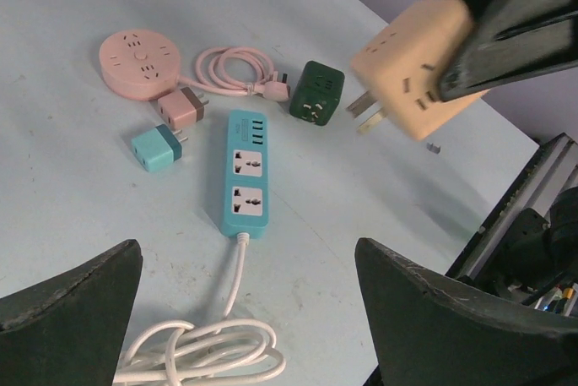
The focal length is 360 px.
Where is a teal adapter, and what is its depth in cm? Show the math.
Position in the image: (157, 146)
Edges: (138, 158), (177, 138)
Apparent size = √((177 − 138)² + (158 − 138)²) = 44 px
Physical size ≈ 4.9 cm
Distance from the camera = focal length × physical size ÷ apparent size = 360 × 4.9 ÷ 44 = 40.1 cm
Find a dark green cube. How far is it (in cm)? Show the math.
Position in the image: (317, 93)
Edges: (307, 121), (328, 66)
Apparent size = √((328 − 307)² + (121 − 66)²) = 59 px
Physical size ≈ 7.6 cm
Distance from the camera = focal length × physical size ÷ apparent size = 360 × 7.6 ÷ 59 = 46.4 cm
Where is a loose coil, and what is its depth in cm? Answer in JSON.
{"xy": [206, 359], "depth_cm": 32.6}
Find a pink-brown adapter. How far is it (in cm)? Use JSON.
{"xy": [180, 107], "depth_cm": 44.2}
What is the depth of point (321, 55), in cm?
58.2
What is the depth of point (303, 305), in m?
0.389
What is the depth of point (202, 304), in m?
0.368
